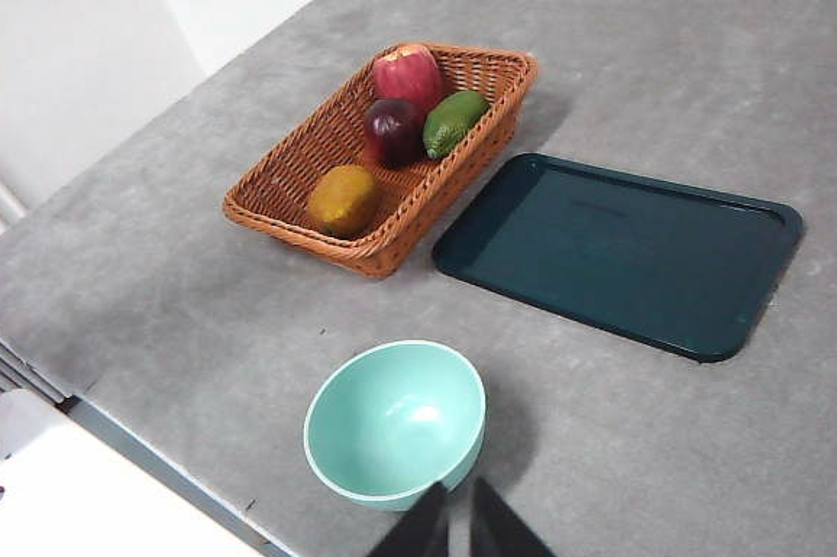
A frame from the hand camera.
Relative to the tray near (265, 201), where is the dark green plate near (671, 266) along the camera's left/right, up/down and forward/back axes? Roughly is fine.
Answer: Right 347 mm, down 76 mm, back 115 mm.
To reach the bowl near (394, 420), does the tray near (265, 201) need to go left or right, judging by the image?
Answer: Right.
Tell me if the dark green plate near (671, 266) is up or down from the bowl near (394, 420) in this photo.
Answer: Up.
